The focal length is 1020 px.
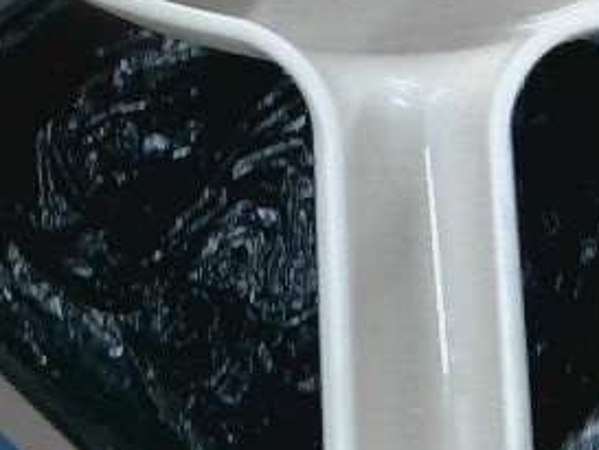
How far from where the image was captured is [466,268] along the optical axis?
0.15 m

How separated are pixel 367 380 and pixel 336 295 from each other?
0.046 feet

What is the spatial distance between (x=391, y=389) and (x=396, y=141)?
0.04m

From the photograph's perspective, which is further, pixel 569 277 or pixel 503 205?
pixel 569 277

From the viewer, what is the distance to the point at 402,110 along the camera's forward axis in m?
0.16

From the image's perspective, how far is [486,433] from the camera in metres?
0.15

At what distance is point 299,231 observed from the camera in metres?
0.38

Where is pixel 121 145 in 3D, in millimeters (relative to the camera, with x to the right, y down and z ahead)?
(-65, -29, 380)

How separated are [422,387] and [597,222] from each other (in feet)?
0.79

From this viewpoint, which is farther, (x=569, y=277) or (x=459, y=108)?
(x=569, y=277)

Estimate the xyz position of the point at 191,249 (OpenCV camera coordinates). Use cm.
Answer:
(-3.9, 0.9, 37.8)

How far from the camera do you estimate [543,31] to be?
15.7 cm

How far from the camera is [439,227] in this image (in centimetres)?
15.6

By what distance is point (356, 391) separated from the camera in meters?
0.15

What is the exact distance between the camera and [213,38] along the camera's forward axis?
0.549 feet

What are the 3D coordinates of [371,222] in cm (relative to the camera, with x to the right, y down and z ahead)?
(1.1, 0.0, 15.7)

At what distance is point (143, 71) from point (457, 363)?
0.25m

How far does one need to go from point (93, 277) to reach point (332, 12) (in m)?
0.20

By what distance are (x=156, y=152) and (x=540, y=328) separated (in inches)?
6.12

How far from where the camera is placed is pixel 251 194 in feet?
1.24
